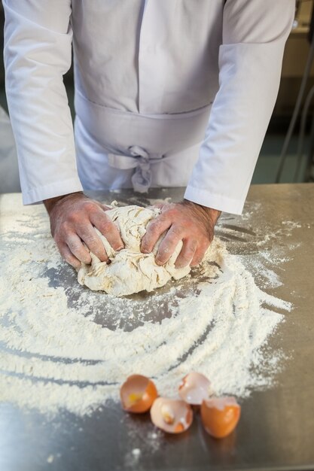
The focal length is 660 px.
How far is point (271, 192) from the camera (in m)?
1.308
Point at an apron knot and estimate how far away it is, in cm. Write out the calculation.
Pixel: (135, 164)
Opposite edges: (112, 153), (150, 185)
Apparent size = sqrt((150 - 112)^2 + (185 - 153)^2) = 50 px
Real size ≈ 9.6 cm
Depth = focal length * real size / apparent size = 660 * 9.6 / 50 = 126.7 cm
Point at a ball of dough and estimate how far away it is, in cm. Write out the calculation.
Pixel: (130, 258)
Opposite edges: (106, 291), (159, 210)
Apparent size = sqrt((159 - 106)^2 + (291 - 210)^2) = 97 px
Real size ≈ 15.0 cm
Depth = focal length * real size / apparent size = 660 * 15.0 / 97 = 102.1 cm
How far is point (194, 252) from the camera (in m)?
1.049
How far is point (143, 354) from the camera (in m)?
0.916
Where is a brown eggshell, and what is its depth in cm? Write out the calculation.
Pixel: (220, 416)
Opposite edges: (210, 434), (230, 397)
Apparent size = sqrt((230 - 210)^2 + (434 - 397)^2) = 42 px
Real size ≈ 5.1 cm
Depth = focal length * real size / apparent size = 660 * 5.1 / 42 = 80.1 cm
